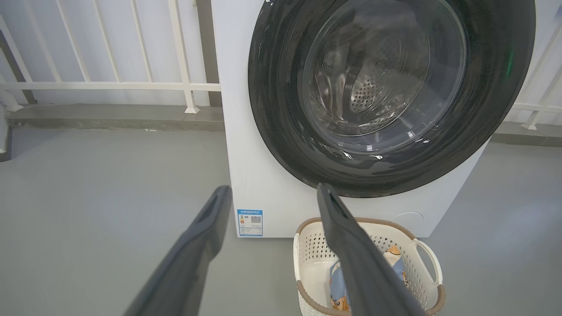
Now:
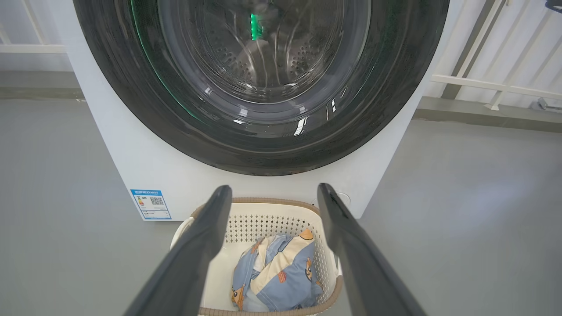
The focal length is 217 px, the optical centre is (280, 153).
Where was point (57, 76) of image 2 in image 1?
[126, 106]
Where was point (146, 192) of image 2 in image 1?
[250, 212]
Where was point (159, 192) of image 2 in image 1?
[260, 212]
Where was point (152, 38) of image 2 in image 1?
[292, 91]
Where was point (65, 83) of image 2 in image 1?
[134, 115]
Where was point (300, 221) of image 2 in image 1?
[383, 239]
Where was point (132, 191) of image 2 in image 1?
[238, 211]
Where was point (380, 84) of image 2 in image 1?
[468, 123]
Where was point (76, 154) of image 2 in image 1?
[158, 177]
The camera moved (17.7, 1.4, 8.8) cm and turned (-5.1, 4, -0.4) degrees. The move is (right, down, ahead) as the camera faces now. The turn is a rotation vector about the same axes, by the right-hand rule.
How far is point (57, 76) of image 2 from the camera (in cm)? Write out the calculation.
Same point in image 1: (126, 106)
Lens distortion: too large to triangulate
Depth ≈ 105.1 cm
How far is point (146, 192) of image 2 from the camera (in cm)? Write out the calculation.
Same point in image 1: (250, 212)
Lens distortion: small
With the camera's turn undone = (250, 212) rotated by (5.1, -4, 0.4) degrees = (235, 192)
Shift in x = 235 − 146 = 89 px
Pixels from centre = 235 − 280 = -45 px
Depth = (focal length × move right − pixels from centre × move ahead) / shift = (217 × 17.7 − (-45) × 8.8) / 89 = (3840.9 − (-396)) / 89 = 4236.9 / 89 = 47.6 cm
